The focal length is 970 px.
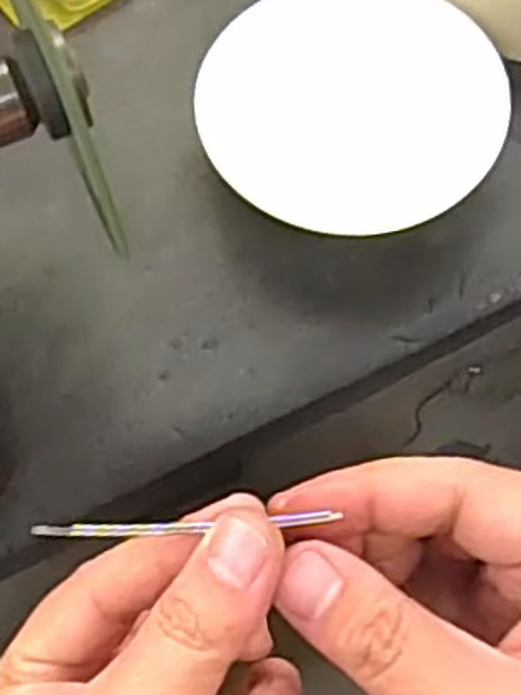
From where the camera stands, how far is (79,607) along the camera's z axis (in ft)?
0.771

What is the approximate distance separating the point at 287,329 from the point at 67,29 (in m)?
0.156

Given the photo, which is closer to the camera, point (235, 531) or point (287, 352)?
point (235, 531)

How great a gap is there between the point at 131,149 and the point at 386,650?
21.5 cm

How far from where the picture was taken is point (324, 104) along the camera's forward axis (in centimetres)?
33.3

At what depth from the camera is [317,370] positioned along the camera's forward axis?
327 mm

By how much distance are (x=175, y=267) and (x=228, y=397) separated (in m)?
0.051

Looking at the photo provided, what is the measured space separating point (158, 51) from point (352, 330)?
14.0 cm

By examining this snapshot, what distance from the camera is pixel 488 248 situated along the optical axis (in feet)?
1.113

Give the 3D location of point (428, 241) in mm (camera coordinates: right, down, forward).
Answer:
(58, -37, 340)

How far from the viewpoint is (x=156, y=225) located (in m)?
0.343

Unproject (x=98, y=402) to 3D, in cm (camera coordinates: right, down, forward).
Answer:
(-5.4, 1.8, 32.2)

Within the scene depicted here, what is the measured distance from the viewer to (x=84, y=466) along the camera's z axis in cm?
31.4

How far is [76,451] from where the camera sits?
1.037 feet

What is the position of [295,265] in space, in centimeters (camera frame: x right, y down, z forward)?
(1.2, -2.9, 33.7)

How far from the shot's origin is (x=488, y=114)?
325mm

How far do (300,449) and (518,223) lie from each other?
732mm

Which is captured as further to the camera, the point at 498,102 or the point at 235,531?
the point at 498,102

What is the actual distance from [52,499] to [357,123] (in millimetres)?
162

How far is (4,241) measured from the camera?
345 mm
